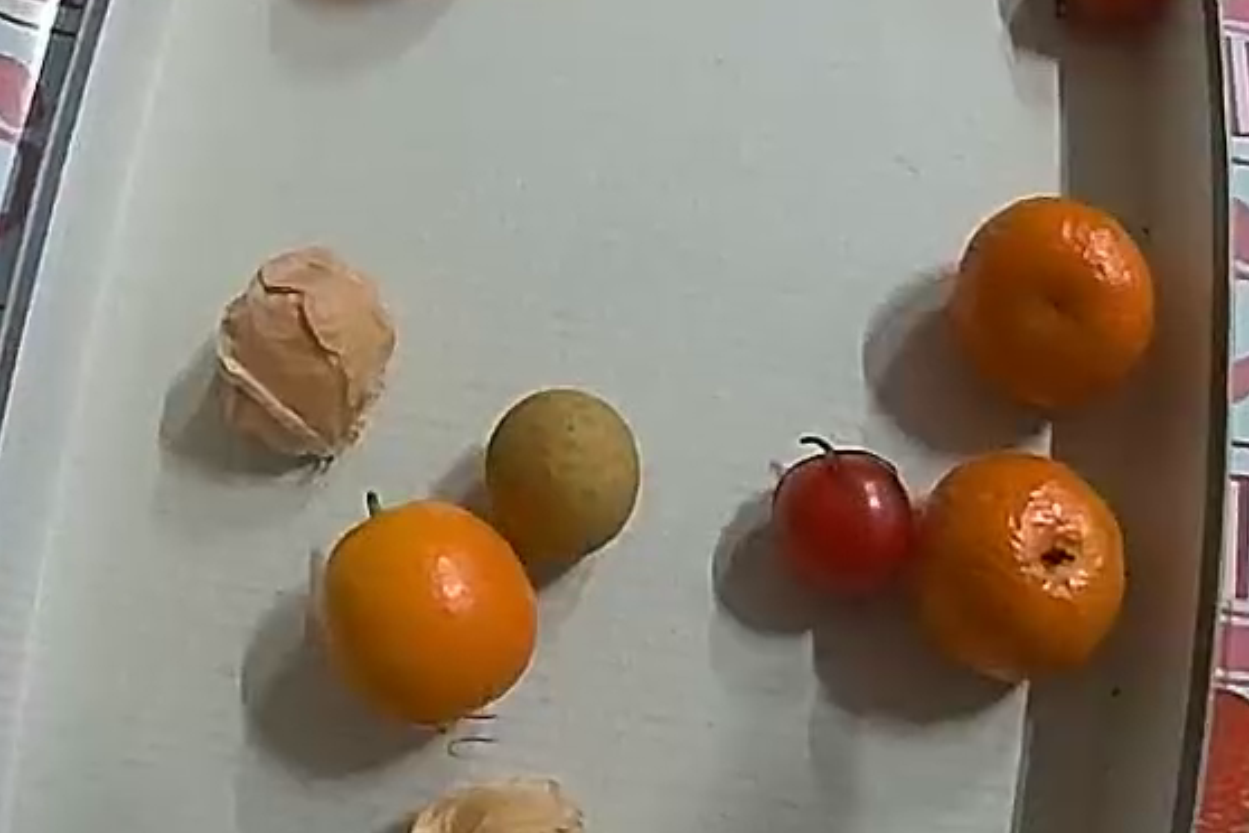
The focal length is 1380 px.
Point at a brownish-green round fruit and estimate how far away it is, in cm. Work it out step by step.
Pixel: (562, 471)
Edges: (509, 409), (612, 541)
Size in the image = sqrt((612 - 509)^2 + (541 - 409)^2) = 167 px
Physical size ≈ 2.8 cm
Distance from the camera = focal length * physical size / size in the image = 1380 * 2.8 / 167 = 23.1 cm
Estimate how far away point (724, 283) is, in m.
0.246
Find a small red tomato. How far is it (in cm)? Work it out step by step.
Pixel: (842, 520)
Edges: (829, 600), (853, 449)
Size in the image = sqrt((853 - 829)^2 + (600 - 449)^2) = 153 px
Physical size ≈ 2.5 cm
Distance from the camera = focal length * physical size / size in the image = 1380 * 2.5 / 153 = 22.5 cm
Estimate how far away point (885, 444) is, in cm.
24.0
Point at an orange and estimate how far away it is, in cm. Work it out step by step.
Pixel: (424, 610)
Edges: (355, 526), (497, 700)
Size in the image = sqrt((497 - 355)^2 + (700 - 526)^2) = 225 px
Physical size ≈ 3.6 cm
Distance from the camera = focal length * physical size / size in the image = 1380 * 3.6 / 225 = 22.1 cm
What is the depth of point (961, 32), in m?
0.249
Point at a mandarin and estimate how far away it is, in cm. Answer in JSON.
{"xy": [1024, 560], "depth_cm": 20.7}
